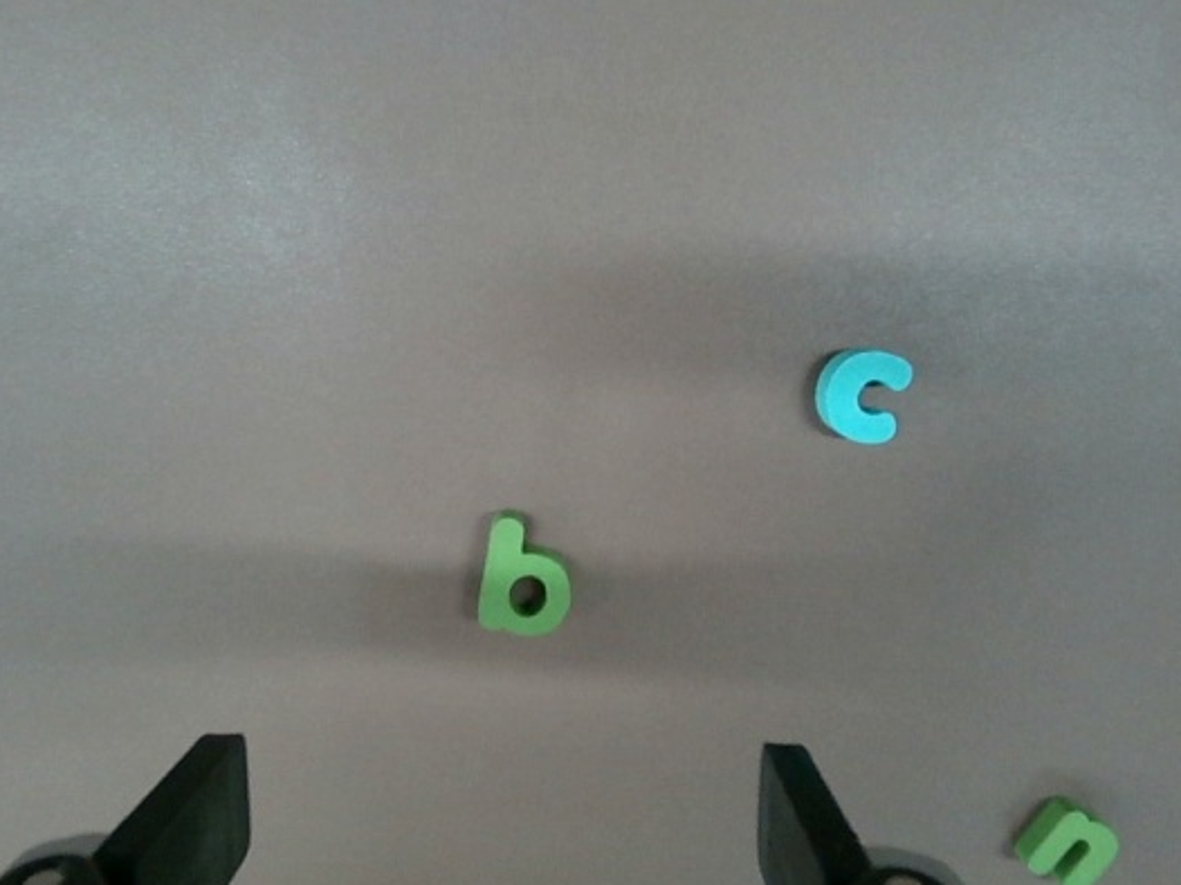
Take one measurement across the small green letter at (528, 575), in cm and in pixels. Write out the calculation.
True size ≈ 2.3 cm
Endpoints: (486, 568), (570, 583)
Size in the image = √((570 - 486)² + (583 - 568)²) = 85 px
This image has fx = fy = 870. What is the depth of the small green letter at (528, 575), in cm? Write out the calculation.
Distance = focal length · true size / size in the image = 870 · 2.3 / 85 = 23.5 cm
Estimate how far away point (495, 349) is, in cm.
23.2
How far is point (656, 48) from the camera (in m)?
0.217
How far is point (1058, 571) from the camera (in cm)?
25.4
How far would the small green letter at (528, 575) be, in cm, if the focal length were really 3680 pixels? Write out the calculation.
Distance = focal length · true size / size in the image = 3680 · 2.3 / 85 = 99.6 cm
